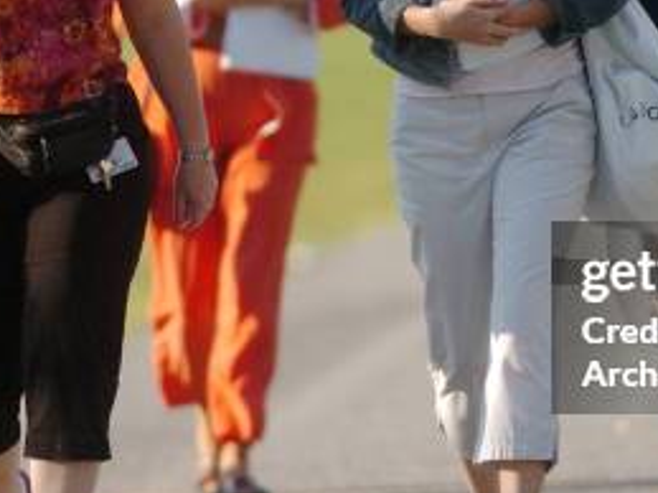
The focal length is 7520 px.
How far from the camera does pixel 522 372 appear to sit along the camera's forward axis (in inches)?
618

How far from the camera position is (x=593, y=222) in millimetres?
16714

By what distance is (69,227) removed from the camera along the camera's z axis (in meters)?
15.5

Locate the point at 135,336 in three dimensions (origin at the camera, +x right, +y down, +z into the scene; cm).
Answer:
(-72, 33, 2792)

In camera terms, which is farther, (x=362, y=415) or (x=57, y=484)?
(x=362, y=415)

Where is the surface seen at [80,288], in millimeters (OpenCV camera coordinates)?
(-513, 86, 15509)

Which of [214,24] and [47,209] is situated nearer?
[47,209]

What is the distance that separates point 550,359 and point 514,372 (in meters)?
0.20

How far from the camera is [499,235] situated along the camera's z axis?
15826mm

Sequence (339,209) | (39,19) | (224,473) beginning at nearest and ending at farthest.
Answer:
(39,19) → (224,473) → (339,209)

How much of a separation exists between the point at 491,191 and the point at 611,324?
3645 millimetres

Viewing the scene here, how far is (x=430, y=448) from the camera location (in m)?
21.9

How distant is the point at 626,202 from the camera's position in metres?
16.0

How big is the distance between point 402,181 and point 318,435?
22.0ft

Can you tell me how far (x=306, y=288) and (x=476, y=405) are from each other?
13886 mm

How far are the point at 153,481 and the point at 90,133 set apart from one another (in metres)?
5.92

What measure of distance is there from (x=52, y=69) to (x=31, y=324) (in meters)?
0.55

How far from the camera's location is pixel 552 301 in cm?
1599

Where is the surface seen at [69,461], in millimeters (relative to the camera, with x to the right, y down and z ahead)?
(-538, 445, 15608)

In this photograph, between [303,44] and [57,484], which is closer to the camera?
[57,484]

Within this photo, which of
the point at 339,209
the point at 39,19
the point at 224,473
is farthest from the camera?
the point at 339,209

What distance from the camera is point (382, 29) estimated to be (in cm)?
1584

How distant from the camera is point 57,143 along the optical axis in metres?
15.4
